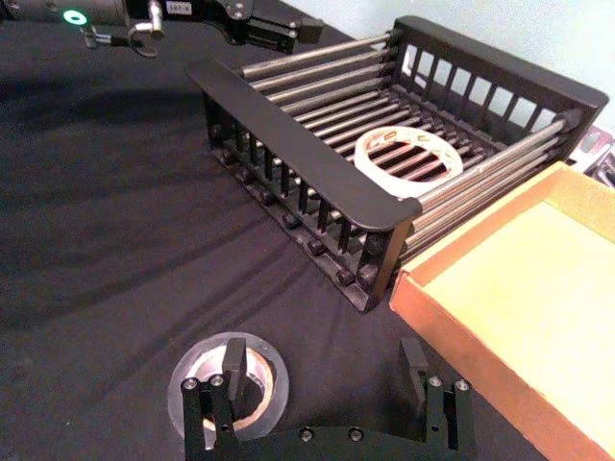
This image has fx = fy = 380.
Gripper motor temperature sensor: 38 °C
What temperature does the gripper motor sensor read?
38 °C

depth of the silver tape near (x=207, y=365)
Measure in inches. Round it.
~8 inches

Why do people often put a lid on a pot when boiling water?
The lid keeps heat in, so the water boils sooner.

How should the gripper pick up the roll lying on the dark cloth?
Put one finger inside its hole and the other outside, then close gently on the ring.

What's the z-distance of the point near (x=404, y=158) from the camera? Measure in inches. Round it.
~14 inches

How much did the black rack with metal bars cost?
Can't tell from the photo.

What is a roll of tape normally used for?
Sticking or sealing things together.

